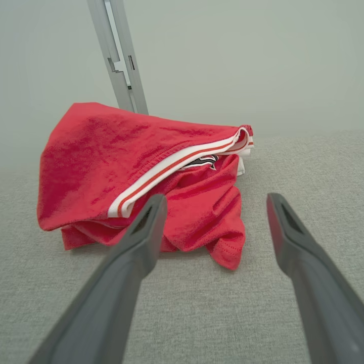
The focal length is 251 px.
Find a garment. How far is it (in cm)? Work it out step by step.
Position in the image: (112, 166)
Opposite edges: (39, 171), (241, 195)
Span in the image = √((241 - 39)² + (195 - 171)²) = 203 px
True span ≈ 18.0 cm
Depth = focal length · true span / span in the image = 251 · 18.0 / 203 = 22.3 cm
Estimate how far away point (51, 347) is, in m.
0.05
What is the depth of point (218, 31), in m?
0.61
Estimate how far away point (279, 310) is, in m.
0.18
